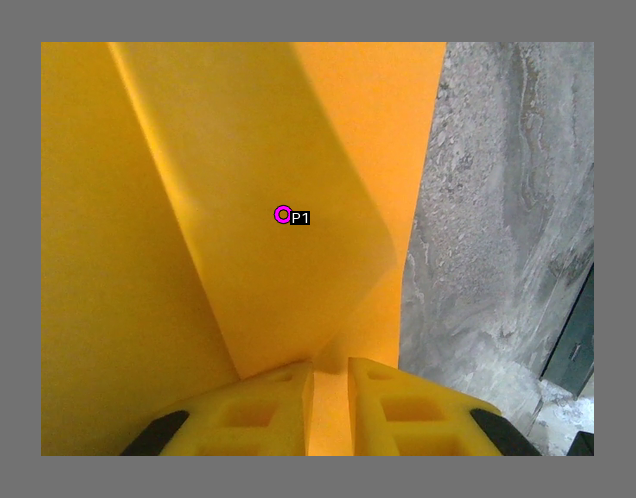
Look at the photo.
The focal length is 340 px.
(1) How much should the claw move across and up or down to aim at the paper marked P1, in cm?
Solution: 0.9 cm left, 4.9 cm up
